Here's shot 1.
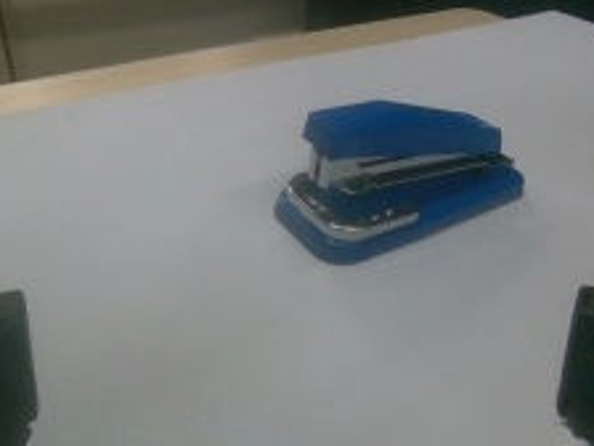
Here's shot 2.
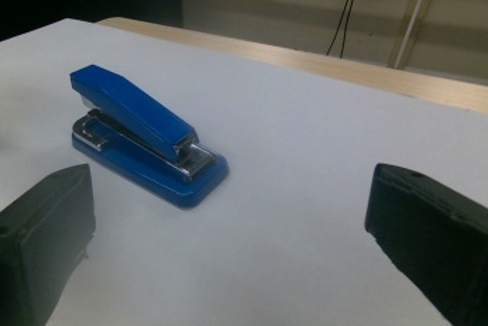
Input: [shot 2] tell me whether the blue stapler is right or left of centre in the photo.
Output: left
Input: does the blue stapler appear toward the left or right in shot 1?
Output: right
